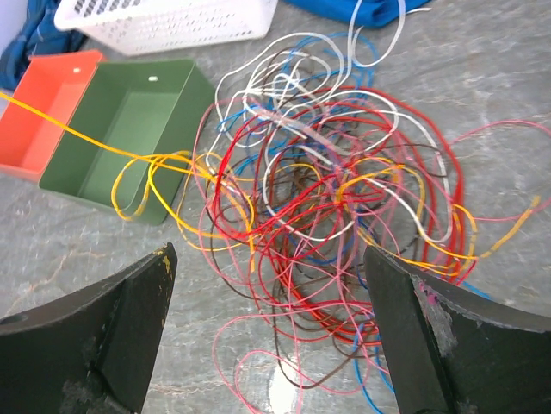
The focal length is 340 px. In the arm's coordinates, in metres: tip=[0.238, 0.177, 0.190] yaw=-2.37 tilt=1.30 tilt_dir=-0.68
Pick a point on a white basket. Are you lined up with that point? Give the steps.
White basket: pixel (133, 26)
Going straight down, the gripper lands at: (347, 303)
Error right in the picture: about -0.240 m
Error up in the picture: about 0.370 m
Picture right, in the arm's axes = (cos(yaw), sin(yaw)) = (cos(-2.37), sin(-2.37)) = (-0.717, -0.697)
Picture up, in the arm's axes = (-sin(yaw), cos(yaw)) = (0.697, -0.717)
Move = error right * picture right + error up * picture up = -0.240 * (-0.717, -0.697) + 0.370 * (0.697, -0.717) = (0.430, -0.098) m
New position = tip + move = (0.238, 0.177) + (0.430, -0.098) = (0.668, 0.079) m
Length of the move = sqrt(0.430^2 + (-0.098)^2) = 0.441 m
Lined up (within 0.02 m)? 0.441 >= 0.02, so no
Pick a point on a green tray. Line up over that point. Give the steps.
Green tray: pixel (144, 108)
Going straight down, the gripper lands at: (347, 303)
Error right in the picture: about -0.275 m
Error up in the picture: about 0.300 m
Picture right, in the arm's axes = (cos(yaw), sin(yaw)) = (cos(-2.37), sin(-2.37)) = (-0.717, -0.697)
Picture up, in the arm's axes = (-sin(yaw), cos(yaw)) = (0.697, -0.717)
Move = error right * picture right + error up * picture up = -0.275 * (-0.717, -0.697) + 0.300 * (0.697, -0.717) = (0.406, -0.023) m
New position = tip + move = (0.238, 0.177) + (0.406, -0.023) = (0.644, 0.154) m
Length of the move = sqrt(0.406^2 + (-0.023)^2) = 0.407 m
Lined up to begin with (within 0.02 m)? 0.407 >= 0.02, so no
